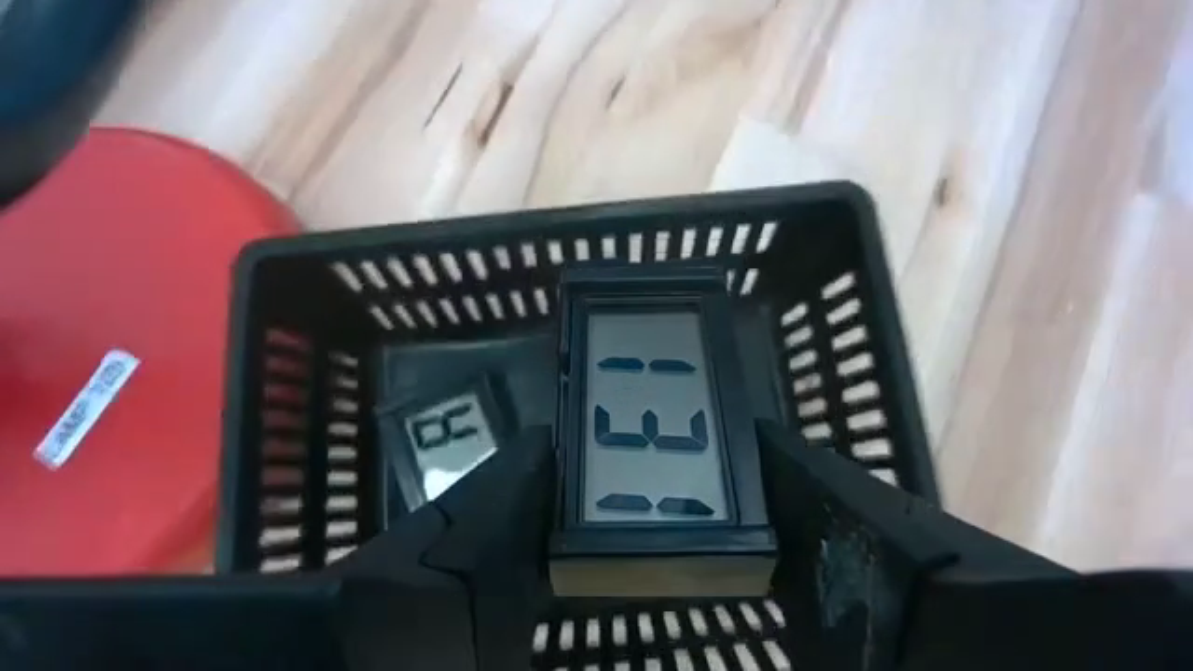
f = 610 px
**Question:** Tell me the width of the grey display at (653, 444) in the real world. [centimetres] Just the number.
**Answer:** 2.1

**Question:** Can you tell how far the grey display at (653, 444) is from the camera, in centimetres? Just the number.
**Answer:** 9.7

